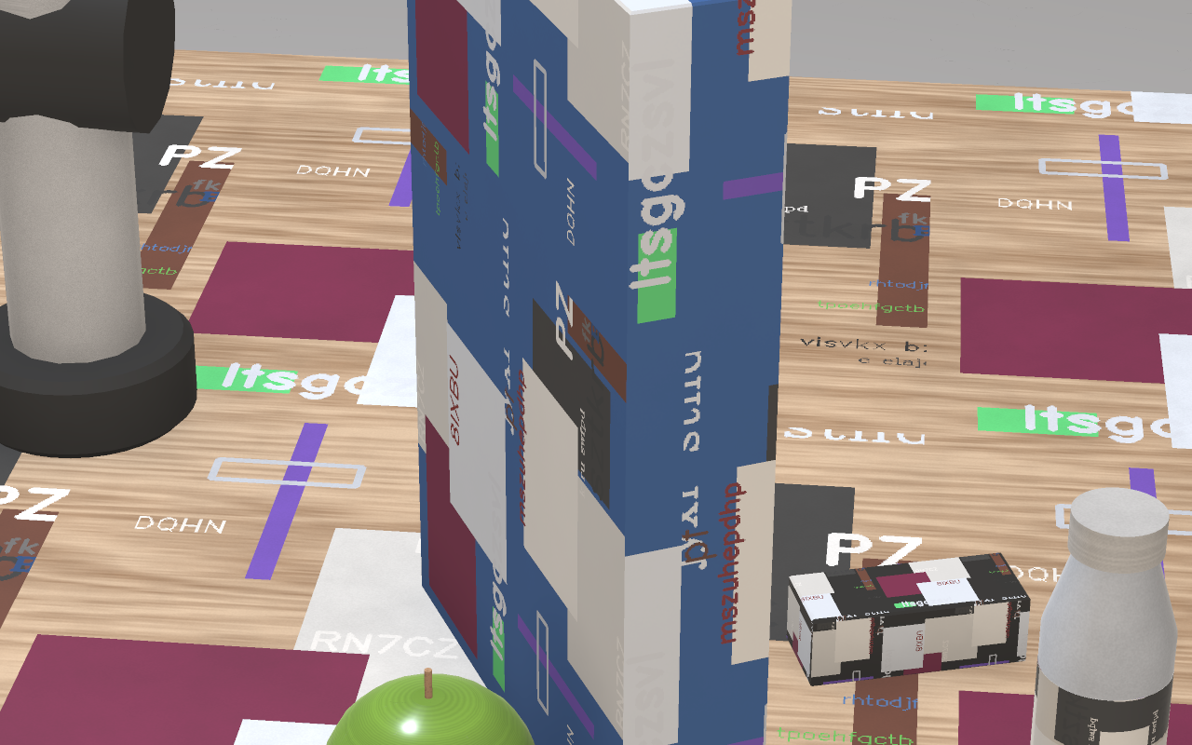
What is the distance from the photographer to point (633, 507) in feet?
3.118

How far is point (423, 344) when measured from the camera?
112.9 centimetres

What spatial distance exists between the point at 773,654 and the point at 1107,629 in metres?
0.203

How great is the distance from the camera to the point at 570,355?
3.196 feet

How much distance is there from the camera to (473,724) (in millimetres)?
996

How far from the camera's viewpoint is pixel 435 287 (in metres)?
1.102

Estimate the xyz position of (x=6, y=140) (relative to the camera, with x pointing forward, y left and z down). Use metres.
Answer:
(1.232, 0.230, -0.091)

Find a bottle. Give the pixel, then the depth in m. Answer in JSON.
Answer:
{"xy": [1108, 628], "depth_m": 0.968}

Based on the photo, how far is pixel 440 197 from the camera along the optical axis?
3.535 ft

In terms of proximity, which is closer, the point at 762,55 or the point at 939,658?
the point at 762,55

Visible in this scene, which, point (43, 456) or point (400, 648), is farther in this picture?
point (43, 456)

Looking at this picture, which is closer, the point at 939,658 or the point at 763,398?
the point at 763,398

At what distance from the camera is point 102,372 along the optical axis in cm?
126.4

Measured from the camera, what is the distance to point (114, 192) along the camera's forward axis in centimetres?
124.7

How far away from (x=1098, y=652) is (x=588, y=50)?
0.245 metres

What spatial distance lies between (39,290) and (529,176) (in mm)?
341

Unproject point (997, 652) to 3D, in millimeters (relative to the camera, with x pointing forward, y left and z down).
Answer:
(1138, -145, 101)

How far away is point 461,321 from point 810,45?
2.976m
